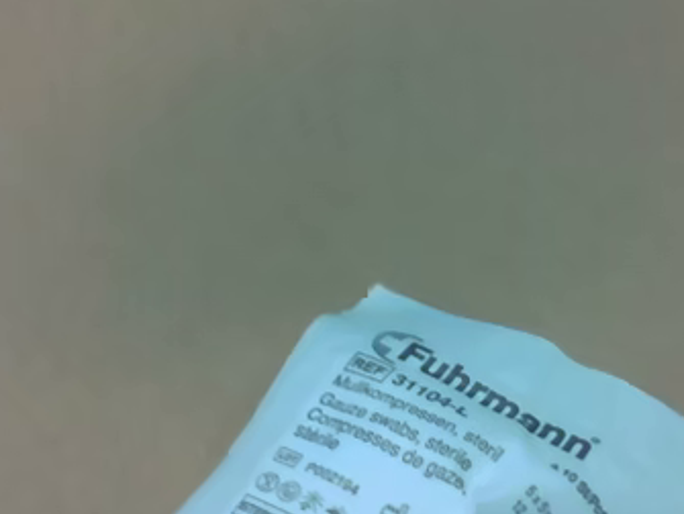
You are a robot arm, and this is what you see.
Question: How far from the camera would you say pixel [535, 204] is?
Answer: 26.2 cm

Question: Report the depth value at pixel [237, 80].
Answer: 27.9 cm

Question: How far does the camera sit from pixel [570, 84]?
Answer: 28.1 cm

